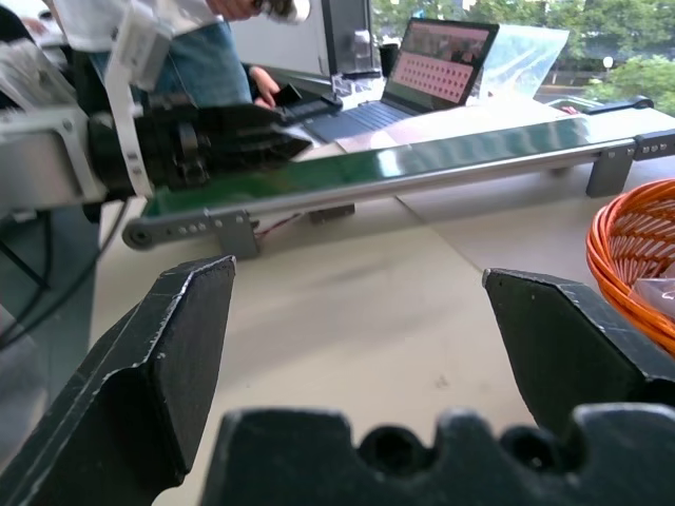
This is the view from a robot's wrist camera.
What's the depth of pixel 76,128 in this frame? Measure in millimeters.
about 270 mm
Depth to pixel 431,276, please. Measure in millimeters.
about 406 mm
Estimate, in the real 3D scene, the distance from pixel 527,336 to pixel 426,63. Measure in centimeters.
about 95.0 cm
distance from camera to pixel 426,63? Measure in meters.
about 0.913 m
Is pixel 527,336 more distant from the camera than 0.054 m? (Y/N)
Y
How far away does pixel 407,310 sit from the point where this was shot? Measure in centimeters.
about 37.3 cm
